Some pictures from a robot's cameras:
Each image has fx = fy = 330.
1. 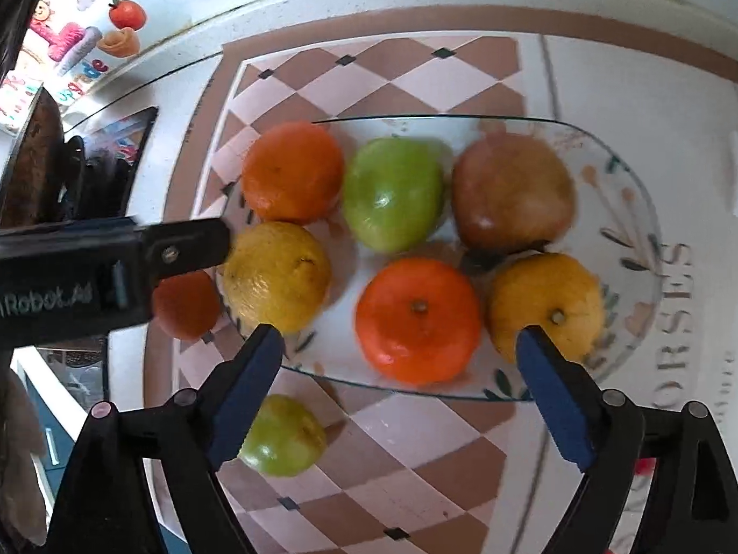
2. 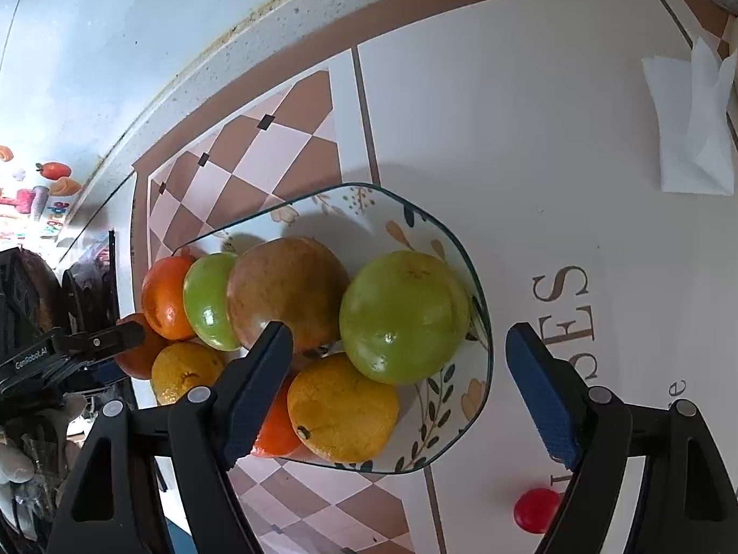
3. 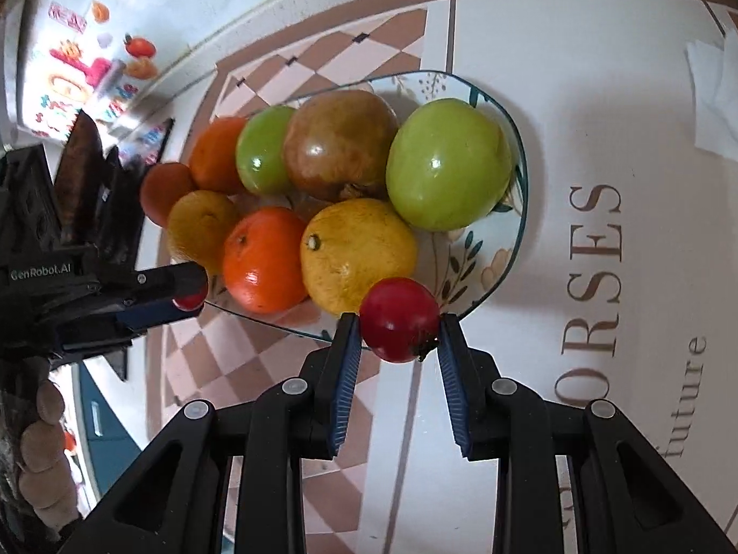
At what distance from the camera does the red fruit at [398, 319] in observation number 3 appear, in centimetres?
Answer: 11 cm
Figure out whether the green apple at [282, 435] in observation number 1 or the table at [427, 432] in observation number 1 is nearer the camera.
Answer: the green apple
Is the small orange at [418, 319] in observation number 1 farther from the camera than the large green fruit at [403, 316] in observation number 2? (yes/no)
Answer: yes
